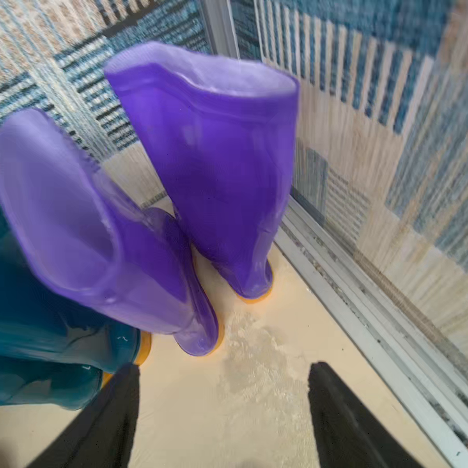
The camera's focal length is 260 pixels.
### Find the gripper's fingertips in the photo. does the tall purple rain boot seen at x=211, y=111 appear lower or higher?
Higher.

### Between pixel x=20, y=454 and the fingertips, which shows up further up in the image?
The fingertips.

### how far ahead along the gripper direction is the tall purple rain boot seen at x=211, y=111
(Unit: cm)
12.2 centimetres.

